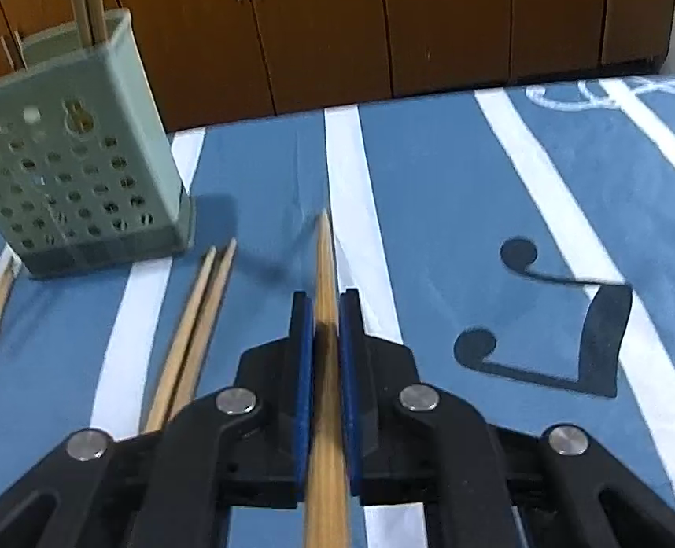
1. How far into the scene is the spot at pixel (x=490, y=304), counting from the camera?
The depth is 24.3 centimetres.
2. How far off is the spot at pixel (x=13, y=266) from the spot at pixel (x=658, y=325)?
My estimate is 41.9 centimetres.
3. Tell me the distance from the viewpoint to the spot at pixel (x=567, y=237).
Approximately 26.6 centimetres.
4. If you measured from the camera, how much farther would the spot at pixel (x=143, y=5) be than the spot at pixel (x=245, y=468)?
104.5 centimetres more distance.
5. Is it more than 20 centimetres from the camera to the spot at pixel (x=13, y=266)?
yes
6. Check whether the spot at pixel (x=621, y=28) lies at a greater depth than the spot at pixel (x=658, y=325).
yes
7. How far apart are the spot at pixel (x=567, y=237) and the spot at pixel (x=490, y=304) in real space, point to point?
Roughly 7.2 centimetres.
